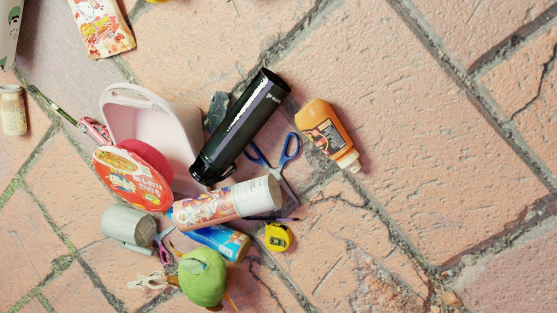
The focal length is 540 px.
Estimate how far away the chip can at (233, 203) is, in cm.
106.9
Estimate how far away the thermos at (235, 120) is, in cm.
101.7
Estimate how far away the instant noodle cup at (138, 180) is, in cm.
112.8
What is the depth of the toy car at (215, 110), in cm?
105.8
